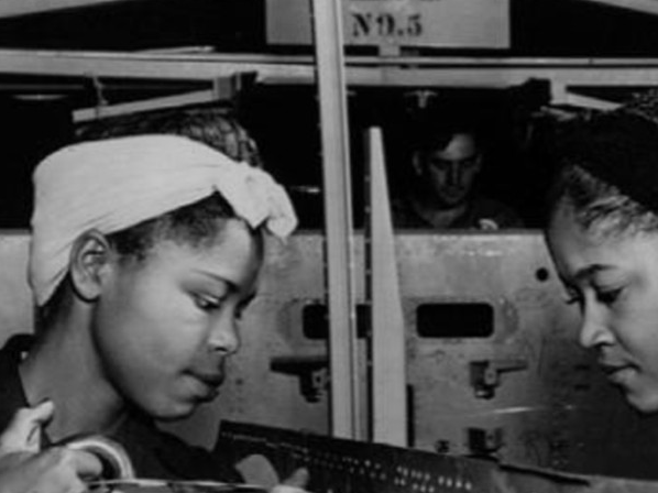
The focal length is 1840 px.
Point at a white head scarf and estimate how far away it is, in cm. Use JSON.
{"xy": [135, 195], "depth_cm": 189.4}
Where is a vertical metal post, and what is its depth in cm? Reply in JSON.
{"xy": [385, 308], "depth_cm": 241.8}
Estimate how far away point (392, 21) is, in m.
3.506
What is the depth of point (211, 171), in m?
1.908
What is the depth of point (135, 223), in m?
1.907
